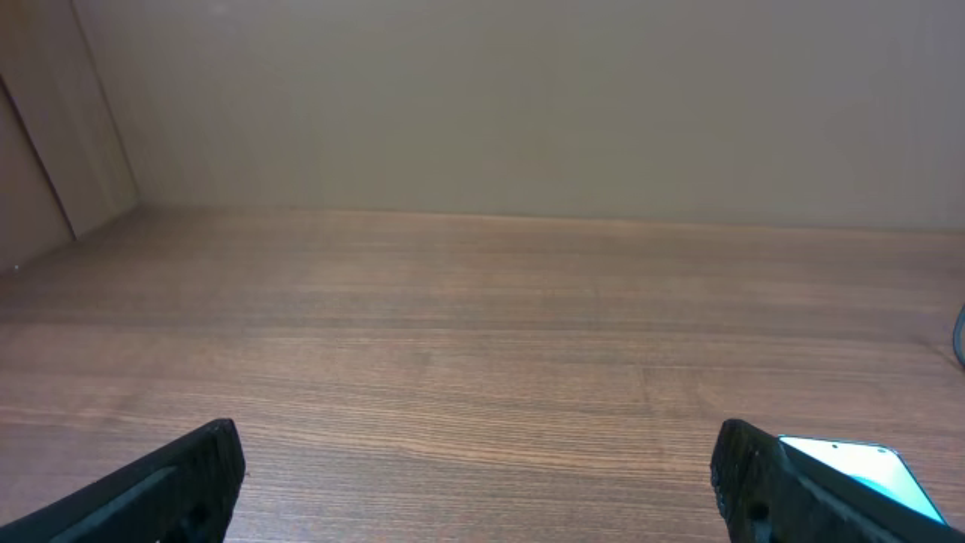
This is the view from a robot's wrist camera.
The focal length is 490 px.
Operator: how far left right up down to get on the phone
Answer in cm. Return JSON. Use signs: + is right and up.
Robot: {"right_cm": 23.1, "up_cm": -15.8}
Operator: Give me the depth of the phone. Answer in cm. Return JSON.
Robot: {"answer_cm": 29.1}
